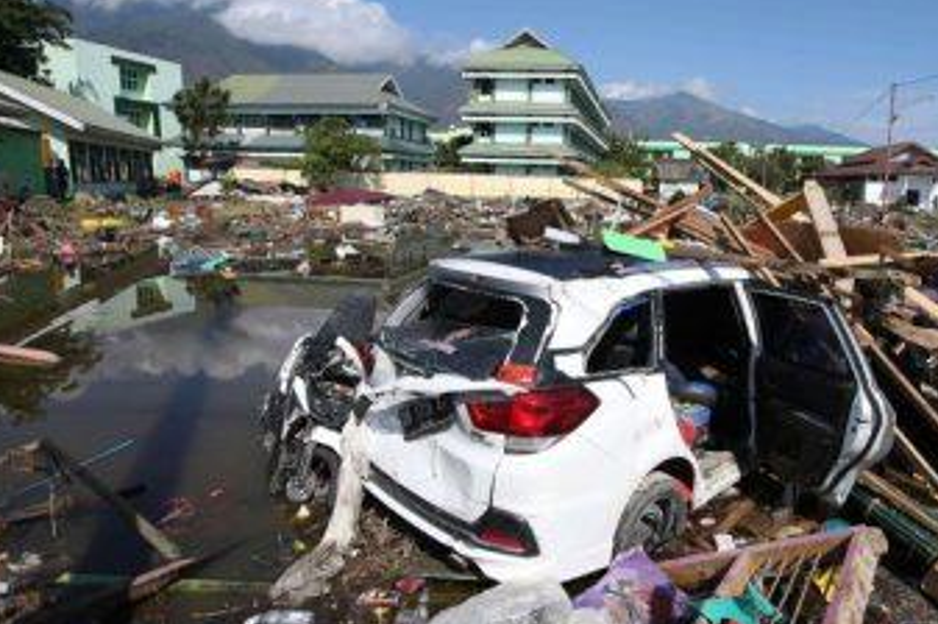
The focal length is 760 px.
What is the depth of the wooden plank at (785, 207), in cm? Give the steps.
Opposite edges: (768, 210), (805, 210)
Actual size ~ 31.5 cm
Size in pixels = 805 - 768 = 37 px
Distance from the camera = focal length * actual size / size in pixels = 760 * 31.5 / 37 = 647.0 cm
